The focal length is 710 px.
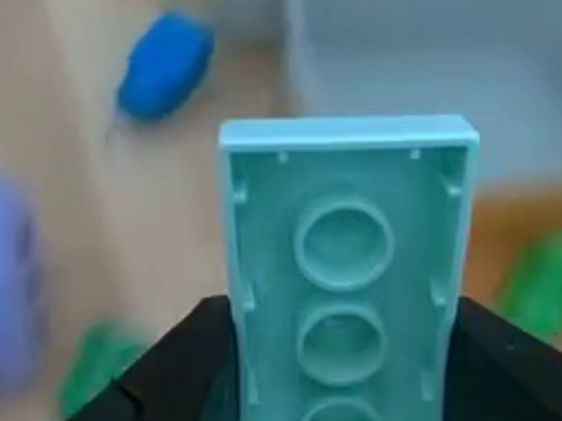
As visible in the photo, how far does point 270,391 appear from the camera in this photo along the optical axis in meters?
0.101

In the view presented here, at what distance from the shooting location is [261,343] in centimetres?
9.8

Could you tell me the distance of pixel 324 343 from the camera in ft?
0.322

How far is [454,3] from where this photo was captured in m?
0.419

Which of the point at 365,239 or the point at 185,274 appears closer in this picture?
the point at 365,239

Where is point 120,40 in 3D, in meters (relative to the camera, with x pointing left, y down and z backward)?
(0.096, -0.102, -0.415)

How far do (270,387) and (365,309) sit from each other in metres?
0.019

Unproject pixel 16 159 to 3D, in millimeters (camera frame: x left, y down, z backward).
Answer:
(143, -27, -372)

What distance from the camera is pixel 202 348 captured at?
84 mm

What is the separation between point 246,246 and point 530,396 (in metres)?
0.039

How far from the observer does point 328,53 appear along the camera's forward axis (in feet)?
1.418

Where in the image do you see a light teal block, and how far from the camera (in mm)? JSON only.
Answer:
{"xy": [343, 311], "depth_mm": 93}

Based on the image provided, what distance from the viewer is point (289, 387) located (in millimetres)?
101

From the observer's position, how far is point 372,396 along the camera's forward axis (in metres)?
0.102

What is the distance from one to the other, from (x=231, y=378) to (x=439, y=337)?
0.029 m

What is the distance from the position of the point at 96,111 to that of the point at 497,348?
342mm

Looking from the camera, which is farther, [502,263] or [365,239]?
[502,263]

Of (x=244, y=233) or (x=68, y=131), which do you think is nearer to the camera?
(x=244, y=233)
